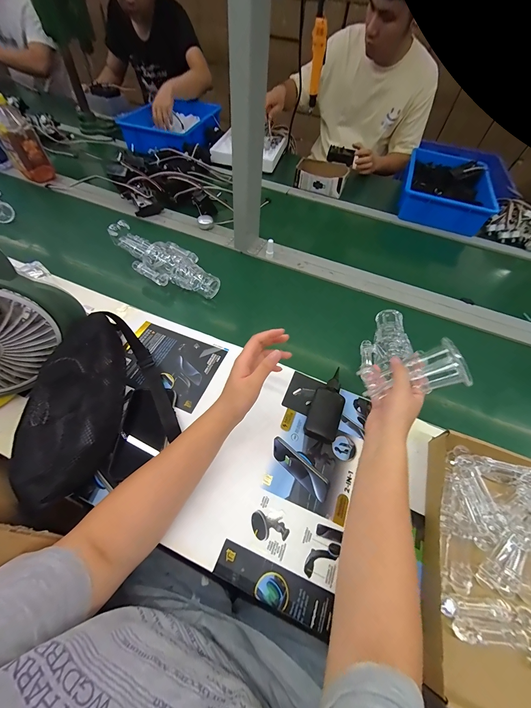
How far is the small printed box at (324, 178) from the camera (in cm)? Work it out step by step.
Edge pixels: (295, 169), (345, 182)
Physical size parallel to the image plane ≈ 18.3 cm
Apparent size = √((345 - 295)² + (182 - 169)²) = 52 px
Focal length ≈ 270 px
Depth = focal length × physical size / apparent size = 270 × 18.3 / 52 = 95.0 cm
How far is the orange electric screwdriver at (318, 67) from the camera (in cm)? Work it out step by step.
Edge pixels: (319, 16), (314, 106)
Physical size parallel to the image plane ≈ 28.4 cm
Apparent size = √((319 - 314)² + (106 - 16)²) = 90 px
Depth = focal length × physical size / apparent size = 270 × 28.4 / 90 = 85.2 cm
